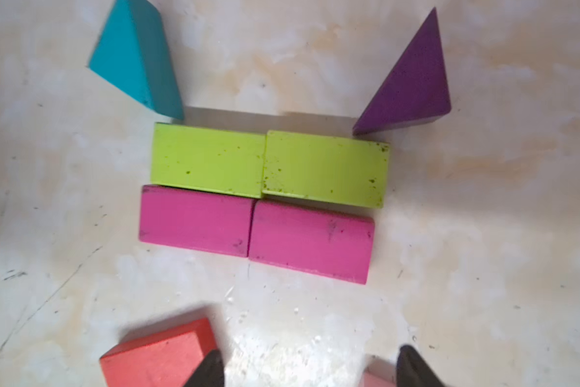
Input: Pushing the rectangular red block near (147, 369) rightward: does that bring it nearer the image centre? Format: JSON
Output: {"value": "yes"}
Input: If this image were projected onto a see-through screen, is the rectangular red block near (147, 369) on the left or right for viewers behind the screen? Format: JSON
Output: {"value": "right"}
